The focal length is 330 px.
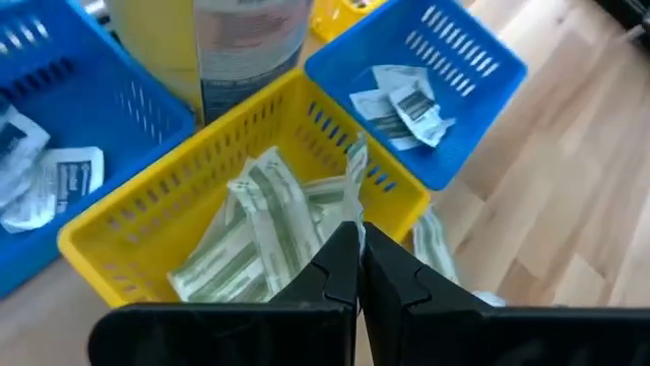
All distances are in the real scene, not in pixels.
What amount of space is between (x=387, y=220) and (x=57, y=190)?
0.193 metres

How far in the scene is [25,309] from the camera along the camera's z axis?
0.557ft

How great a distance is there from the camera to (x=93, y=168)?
19.5 centimetres

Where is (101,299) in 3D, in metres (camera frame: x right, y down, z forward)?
(-0.125, 0.063, 0.180)

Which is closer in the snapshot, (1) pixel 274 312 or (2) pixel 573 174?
(1) pixel 274 312

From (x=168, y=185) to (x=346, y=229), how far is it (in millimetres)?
115

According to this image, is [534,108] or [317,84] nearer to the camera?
[317,84]

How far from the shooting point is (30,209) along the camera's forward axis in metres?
0.180

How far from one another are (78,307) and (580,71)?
0.506 m

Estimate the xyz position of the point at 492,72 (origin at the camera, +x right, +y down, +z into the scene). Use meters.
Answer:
(0.137, -0.094, 0.271)

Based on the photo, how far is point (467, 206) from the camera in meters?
0.267

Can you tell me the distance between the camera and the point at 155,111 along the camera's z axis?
0.604 ft

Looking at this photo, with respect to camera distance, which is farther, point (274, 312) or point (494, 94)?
point (494, 94)

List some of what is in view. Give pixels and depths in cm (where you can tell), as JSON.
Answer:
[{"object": "yellow bin", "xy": [133, 207], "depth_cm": 16.1}, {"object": "green strip packet", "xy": [354, 174]}]

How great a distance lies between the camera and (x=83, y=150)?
0.197m

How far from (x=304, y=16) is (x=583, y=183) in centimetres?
30.9

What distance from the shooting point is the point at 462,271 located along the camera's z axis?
246 mm

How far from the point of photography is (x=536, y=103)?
0.333 metres
